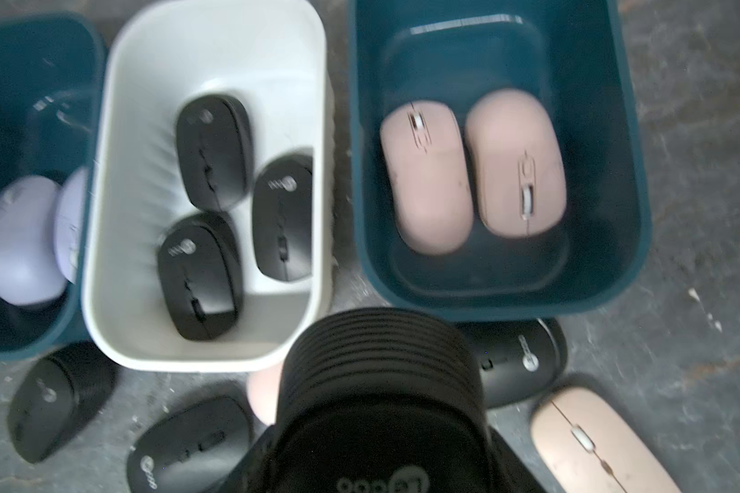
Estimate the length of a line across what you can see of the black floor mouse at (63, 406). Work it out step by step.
Real span: about 5.7 cm
Opposite edges: (29, 372), (83, 426)
Span in pixels = sqrt((83 - 29)^2 + (426 - 372)^2) = 76 px
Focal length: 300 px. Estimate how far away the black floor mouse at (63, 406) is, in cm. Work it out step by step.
Depth = focal length * real span / span in pixels = 300 * 5.7 / 76 = 22.5 cm
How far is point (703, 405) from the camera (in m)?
0.21
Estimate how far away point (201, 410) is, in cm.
22.9
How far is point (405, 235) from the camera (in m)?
0.23
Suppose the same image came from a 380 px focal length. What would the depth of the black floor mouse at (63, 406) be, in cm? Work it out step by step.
Depth = focal length * real span / span in pixels = 380 * 5.7 / 76 = 28.5 cm
